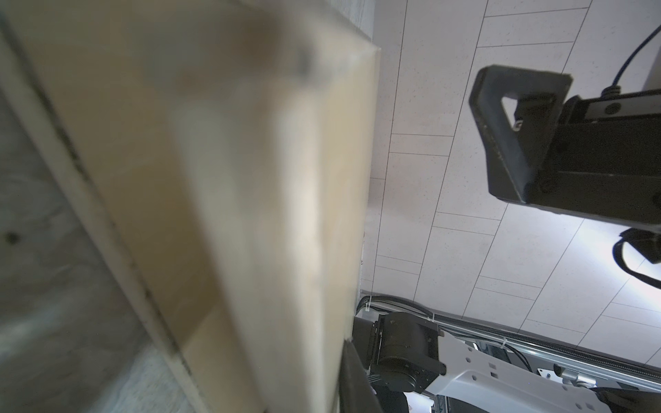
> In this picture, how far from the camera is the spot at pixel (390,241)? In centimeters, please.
~61.2cm
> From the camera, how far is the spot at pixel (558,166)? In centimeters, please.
~14.7cm
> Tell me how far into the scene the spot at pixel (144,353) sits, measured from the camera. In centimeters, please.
~7.8cm
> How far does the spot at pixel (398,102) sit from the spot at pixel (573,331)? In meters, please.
~0.686m
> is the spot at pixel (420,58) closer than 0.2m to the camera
nope
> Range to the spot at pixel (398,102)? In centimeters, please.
~45.9cm
